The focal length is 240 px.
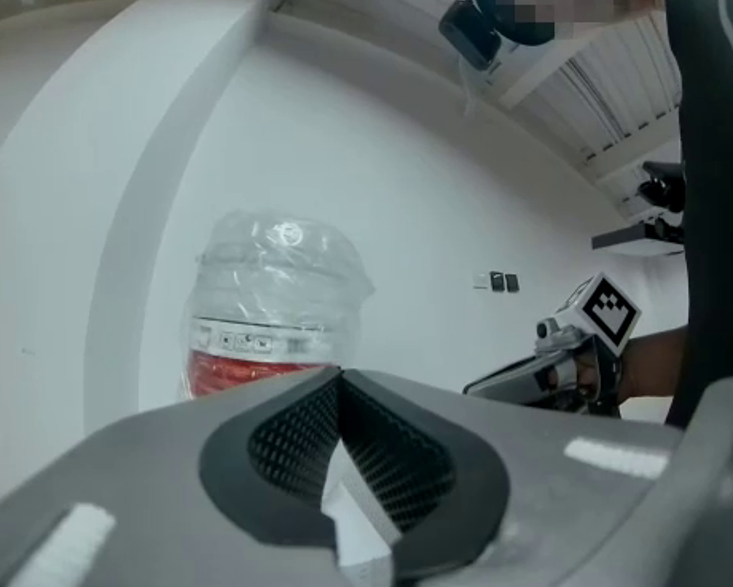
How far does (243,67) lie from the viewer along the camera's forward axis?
0.68 m

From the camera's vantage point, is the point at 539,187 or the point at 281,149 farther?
the point at 539,187

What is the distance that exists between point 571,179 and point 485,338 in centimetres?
221.2

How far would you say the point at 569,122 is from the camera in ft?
5.39

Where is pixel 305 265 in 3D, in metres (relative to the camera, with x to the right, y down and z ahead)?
(-0.076, -0.033, 0.292)

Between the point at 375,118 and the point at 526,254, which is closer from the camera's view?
the point at 375,118

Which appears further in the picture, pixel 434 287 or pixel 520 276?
pixel 520 276

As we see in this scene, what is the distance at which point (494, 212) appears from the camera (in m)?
1.17

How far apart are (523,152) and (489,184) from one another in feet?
2.39

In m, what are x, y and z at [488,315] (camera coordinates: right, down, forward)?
(0.547, 0.110, 1.022)

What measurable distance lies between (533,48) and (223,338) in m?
2.35

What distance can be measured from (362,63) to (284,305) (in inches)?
56.02

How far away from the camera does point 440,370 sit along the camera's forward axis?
0.87 meters

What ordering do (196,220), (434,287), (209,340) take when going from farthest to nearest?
1. (434,287)
2. (196,220)
3. (209,340)

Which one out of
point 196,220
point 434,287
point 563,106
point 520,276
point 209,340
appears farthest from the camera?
point 563,106

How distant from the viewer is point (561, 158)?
1.78 m

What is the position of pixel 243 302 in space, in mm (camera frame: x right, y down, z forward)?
(-140, 13, 259)

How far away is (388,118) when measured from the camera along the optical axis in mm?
953

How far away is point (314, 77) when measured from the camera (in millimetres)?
815

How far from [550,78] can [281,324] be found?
2738 mm

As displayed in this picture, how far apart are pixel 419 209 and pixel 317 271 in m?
0.78

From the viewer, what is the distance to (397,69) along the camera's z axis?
1044 mm

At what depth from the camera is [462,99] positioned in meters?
1.25
